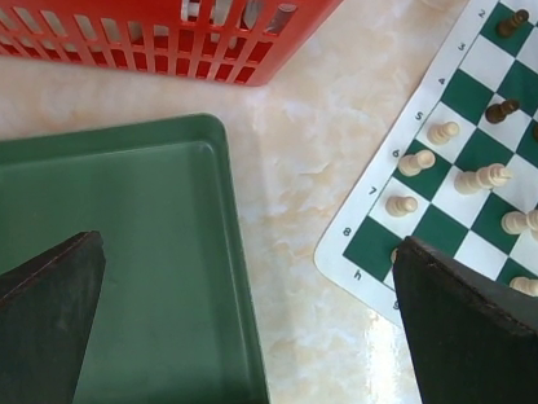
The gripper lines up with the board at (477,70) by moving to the right.
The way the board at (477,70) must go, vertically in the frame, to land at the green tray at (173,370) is down.
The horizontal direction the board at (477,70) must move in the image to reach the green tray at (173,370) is left.
